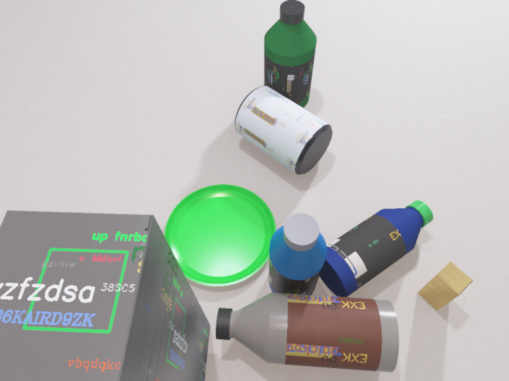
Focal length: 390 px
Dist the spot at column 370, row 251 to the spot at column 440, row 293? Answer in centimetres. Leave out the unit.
8.1
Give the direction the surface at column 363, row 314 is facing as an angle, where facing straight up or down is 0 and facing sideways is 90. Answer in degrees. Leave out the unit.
18
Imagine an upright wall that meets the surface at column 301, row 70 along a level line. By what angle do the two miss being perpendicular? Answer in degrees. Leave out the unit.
90
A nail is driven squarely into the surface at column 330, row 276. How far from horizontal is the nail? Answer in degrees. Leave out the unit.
0
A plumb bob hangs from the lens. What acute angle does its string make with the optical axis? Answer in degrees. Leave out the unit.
31
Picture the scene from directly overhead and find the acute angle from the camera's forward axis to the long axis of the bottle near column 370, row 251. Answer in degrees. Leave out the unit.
59
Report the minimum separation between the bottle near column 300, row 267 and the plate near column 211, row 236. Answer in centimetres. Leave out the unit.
0.7
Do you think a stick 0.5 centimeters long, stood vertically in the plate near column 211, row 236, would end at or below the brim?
Yep
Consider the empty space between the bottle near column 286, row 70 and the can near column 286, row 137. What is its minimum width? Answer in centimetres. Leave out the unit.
0.9
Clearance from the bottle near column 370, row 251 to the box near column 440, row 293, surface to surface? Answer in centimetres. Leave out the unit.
3.4
